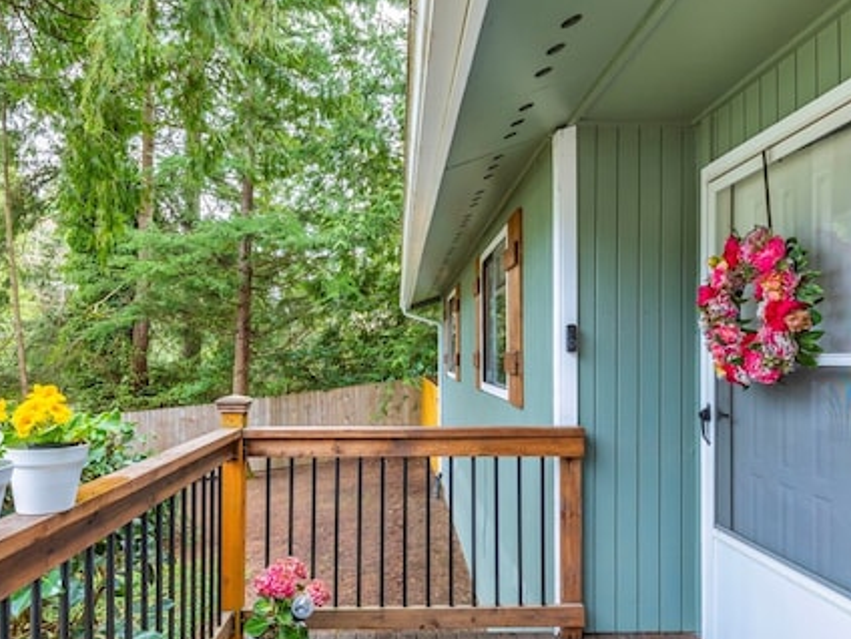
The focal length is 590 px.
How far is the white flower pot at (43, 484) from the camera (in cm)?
121.5
